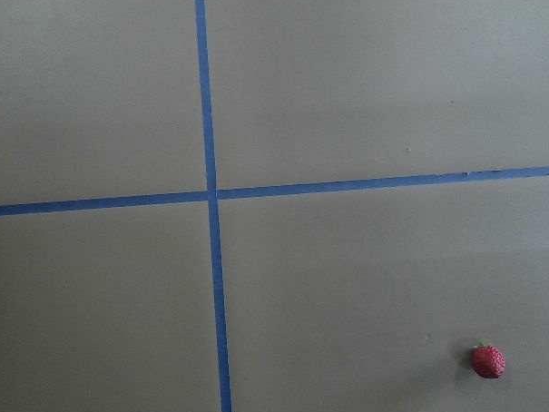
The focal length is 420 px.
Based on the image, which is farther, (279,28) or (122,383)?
(279,28)

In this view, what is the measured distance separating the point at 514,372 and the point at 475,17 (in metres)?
0.38

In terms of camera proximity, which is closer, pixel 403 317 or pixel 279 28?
pixel 403 317

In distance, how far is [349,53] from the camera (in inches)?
17.79

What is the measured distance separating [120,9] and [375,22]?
0.27 meters

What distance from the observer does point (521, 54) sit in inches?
18.07

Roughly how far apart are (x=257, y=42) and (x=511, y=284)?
36.6cm

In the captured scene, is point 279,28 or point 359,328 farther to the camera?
point 279,28

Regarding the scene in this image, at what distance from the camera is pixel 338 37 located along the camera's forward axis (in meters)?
0.45

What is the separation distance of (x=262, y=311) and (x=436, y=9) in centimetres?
37.5

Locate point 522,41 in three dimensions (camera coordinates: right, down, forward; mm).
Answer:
(273, -182, 461)

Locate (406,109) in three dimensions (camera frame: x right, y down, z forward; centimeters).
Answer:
(14.1, -10.3, 44.8)

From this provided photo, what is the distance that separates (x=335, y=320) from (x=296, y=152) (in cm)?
17.6

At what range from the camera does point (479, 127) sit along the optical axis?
0.45 meters

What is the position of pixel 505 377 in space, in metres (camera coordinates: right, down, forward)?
(0.234, 0.173, 0.420)

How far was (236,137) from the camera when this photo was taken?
1.437ft

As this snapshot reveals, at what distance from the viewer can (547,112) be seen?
45.2 centimetres

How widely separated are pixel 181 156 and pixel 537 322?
1.321 feet

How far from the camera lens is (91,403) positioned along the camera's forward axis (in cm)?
40.6

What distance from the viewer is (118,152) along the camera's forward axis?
432 millimetres

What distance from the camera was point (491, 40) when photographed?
1.508 feet
